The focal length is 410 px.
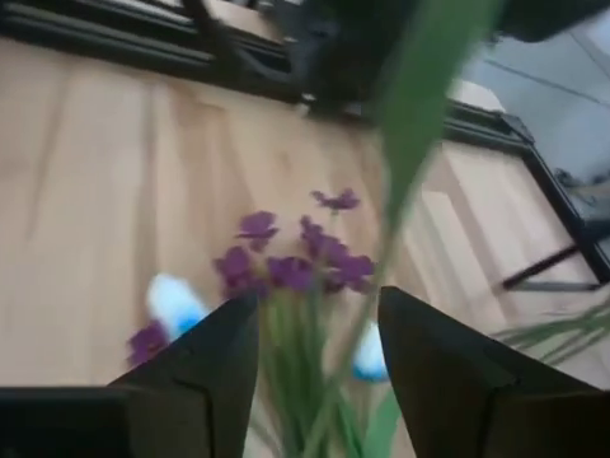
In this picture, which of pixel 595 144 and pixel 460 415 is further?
pixel 595 144

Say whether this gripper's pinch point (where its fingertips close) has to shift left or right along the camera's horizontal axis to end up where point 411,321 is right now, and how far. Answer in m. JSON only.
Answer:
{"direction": "right", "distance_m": 0.018}

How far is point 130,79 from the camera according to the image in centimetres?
38.5

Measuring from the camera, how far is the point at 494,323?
1.416 feet

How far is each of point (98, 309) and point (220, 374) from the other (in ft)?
0.765

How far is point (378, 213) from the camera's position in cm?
44.4

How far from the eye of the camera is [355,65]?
1.585 feet

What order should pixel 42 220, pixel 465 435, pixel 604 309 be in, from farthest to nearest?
pixel 604 309
pixel 42 220
pixel 465 435

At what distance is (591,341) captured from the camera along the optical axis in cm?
32.9

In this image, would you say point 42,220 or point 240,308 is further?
point 42,220

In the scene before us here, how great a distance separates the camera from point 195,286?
0.300 metres

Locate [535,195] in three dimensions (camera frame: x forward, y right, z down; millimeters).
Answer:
(637, 345, -51)

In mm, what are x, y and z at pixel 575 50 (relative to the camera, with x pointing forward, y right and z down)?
(4499, 2847, -1890)

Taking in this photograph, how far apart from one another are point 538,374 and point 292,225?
31.9 cm

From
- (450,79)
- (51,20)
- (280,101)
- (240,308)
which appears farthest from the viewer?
(280,101)

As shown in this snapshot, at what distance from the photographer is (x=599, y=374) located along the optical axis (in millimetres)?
464

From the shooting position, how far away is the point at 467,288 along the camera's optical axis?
1.451 feet

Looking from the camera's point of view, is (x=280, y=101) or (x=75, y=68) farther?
(x=280, y=101)

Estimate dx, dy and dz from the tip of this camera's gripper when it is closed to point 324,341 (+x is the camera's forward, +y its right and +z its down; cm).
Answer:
(20.3, 1.0, 6.6)

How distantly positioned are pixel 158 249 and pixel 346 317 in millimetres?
163

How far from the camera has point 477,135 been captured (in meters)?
0.623

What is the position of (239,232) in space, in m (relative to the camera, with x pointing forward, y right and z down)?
(0.346, -0.056, 0.003)

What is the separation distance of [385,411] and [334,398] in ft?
0.118

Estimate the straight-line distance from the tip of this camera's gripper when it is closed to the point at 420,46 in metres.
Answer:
0.077

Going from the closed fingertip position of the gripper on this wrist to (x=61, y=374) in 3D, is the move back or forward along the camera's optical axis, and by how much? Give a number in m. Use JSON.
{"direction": "forward", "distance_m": 0.121}

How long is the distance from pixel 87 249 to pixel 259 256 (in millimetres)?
125

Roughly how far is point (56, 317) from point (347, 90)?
1.289ft
